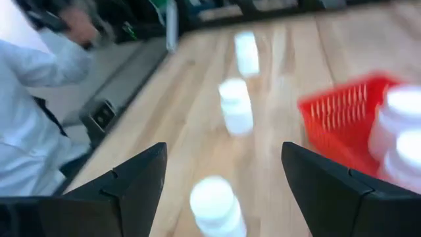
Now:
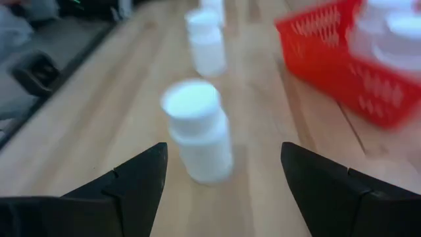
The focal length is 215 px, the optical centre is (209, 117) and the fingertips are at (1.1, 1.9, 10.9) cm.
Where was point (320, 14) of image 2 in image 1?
[342, 96]
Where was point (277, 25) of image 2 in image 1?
[299, 105]
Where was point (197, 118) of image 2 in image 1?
[216, 219]
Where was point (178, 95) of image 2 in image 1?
[199, 190]
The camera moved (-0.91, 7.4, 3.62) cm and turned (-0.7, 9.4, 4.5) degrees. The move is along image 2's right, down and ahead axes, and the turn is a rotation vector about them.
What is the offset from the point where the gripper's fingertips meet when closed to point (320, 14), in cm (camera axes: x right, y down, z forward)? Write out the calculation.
In image 1: (342, 96)
Lens distortion: small
Corrected for the turn = (342, 96) rotated by (0.7, -9.4, -4.5) degrees = (296, 87)
Parallax in y = 87 - 14 = 73 px
Pixels from centre = 87 - 117 = -30 px
Depth = (focal length * move down - pixels from centre * move ahead) / parallax = (215 * 7.4 - (-30) * 3.62) / 73 = (1591 - (-108.6)) / 73 = 1699.6 / 73 = 23.3 cm
Right of the camera: about 12.2 cm
Down from the camera: about -11.2 cm
From the fingertips = (right, down, depth) - fingertips = (12.2, -11.2, 23.3) - (1.1, 1.9, 10.9) = (11.1, -13.1, 12.4) cm
Is that point where the fingertips would close? no
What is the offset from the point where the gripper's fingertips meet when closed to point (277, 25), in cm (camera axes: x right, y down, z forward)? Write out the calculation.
In image 1: (299, 105)
Lens distortion: small
Corrected for the turn = (299, 105) rotated by (0.7, -9.4, -4.5) degrees = (259, 98)
Parallax in y = 98 - 25 = 73 px
Pixels from centre = 98 - 117 = -19 px
Depth = (focal length * move down - pixels from centre * move ahead) / parallax = (215 * 7.4 - (-19) * 3.62) / 73 = (1591 - (-68.78)) / 73 = 1659.78 / 73 = 22.7 cm
Right of the camera = (x - centre x) * depth / focal length = (277 - 209) * 22.7 / 215 = 7.2 cm
Down from the camera = (y - centre y) * depth / focal length = (25 - 117) * 22.7 / 215 = -9.7 cm
From the fingertips = (right, down, depth) - fingertips = (7.2, -9.7, 22.7) - (1.1, 1.9, 10.9) = (6.1, -11.6, 11.8) cm
Is that point where the fingertips would close? no
